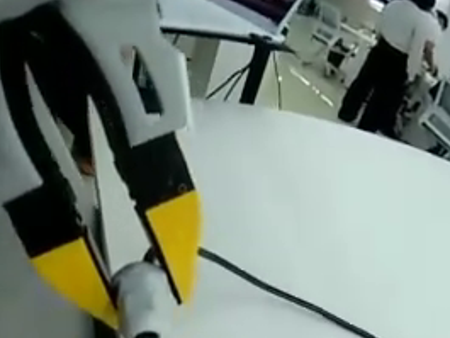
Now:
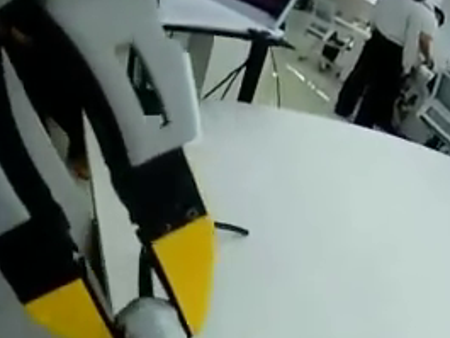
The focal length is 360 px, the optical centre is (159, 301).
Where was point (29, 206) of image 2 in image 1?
[42, 174]
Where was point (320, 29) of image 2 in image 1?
[325, 35]
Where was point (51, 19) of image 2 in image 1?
[67, 22]
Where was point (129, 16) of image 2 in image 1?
[133, 24]
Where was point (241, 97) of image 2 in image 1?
[244, 99]
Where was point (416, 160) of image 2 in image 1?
[413, 163]
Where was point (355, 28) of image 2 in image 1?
[361, 34]
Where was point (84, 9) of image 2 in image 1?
[94, 16]
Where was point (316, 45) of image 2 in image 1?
[321, 50]
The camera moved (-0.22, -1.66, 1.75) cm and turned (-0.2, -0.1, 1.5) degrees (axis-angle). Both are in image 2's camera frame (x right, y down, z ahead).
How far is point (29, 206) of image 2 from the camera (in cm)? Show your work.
Same point in image 1: (42, 174)
Lens distortion: too large to triangulate
Depth by eye ≈ 8.7 cm
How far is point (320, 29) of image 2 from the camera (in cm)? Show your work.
Same point in image 1: (325, 35)
Lens distortion: too large to triangulate
Depth by eye ≈ 335.6 cm
